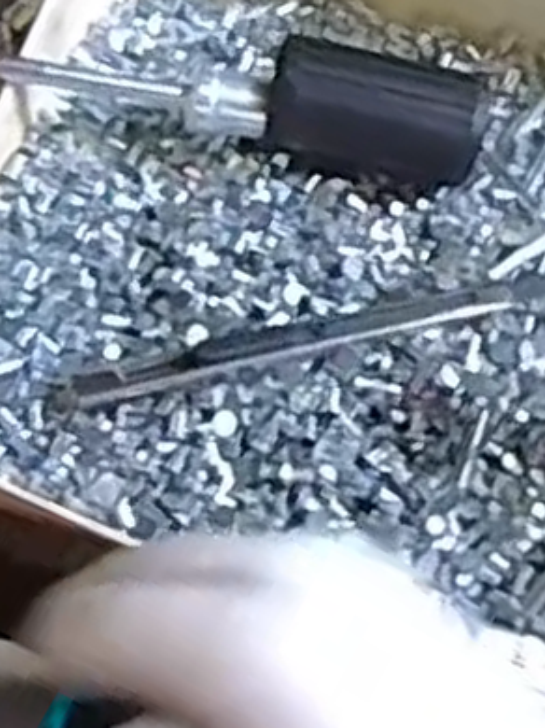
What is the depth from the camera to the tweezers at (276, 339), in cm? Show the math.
Edges: (55, 393), (544, 282)
Physical size parallel to the image plane ≈ 14.0 cm
Size in pixels = √((544 − 55)² + (393 − 282)²) = 501 px
Focal length ≈ 1290 px
Distance from the camera = focal length × physical size ÷ size in pixels = 1290 × 14.0 ÷ 501 = 36.0 cm
